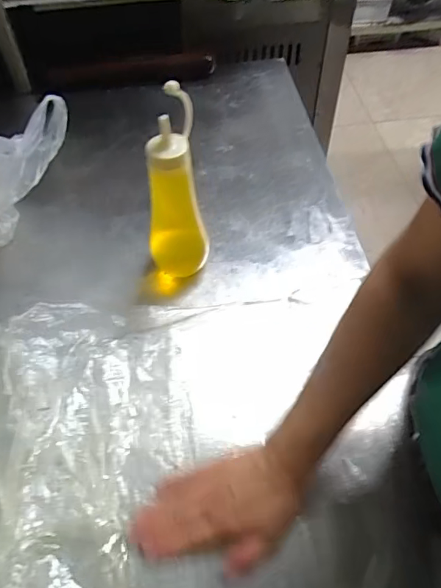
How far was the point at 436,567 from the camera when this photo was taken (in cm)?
45.6

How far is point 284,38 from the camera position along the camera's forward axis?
3.410ft

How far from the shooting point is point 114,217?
73.0cm

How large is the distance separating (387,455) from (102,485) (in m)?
0.298

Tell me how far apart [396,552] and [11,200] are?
2.059ft

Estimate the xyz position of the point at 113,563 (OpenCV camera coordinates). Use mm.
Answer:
(-101, 253, 444)

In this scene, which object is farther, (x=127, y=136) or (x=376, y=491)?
(x=127, y=136)

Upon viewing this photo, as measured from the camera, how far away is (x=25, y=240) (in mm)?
700

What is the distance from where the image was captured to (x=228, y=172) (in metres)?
0.779

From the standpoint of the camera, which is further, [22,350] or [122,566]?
[22,350]

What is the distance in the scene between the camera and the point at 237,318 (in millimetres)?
623

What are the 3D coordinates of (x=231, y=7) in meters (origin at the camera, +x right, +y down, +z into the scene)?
(0.020, -0.543, 0.888)

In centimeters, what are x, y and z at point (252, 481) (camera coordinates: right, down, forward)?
(3.1, 18.3, 46.6)

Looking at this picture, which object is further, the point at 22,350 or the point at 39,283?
the point at 39,283

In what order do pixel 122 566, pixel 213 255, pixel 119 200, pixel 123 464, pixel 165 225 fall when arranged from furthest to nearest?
pixel 119 200 > pixel 213 255 > pixel 165 225 > pixel 123 464 > pixel 122 566

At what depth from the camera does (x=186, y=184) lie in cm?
58.3

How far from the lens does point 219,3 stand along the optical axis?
0.870 m

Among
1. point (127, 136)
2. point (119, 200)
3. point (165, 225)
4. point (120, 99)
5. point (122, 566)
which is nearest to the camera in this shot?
point (122, 566)

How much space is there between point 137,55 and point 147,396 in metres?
0.729

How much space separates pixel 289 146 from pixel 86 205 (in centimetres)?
36.0

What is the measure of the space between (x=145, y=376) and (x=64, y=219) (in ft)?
1.026

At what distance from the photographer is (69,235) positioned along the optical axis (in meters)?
0.707

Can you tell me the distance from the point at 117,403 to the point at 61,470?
0.090 meters
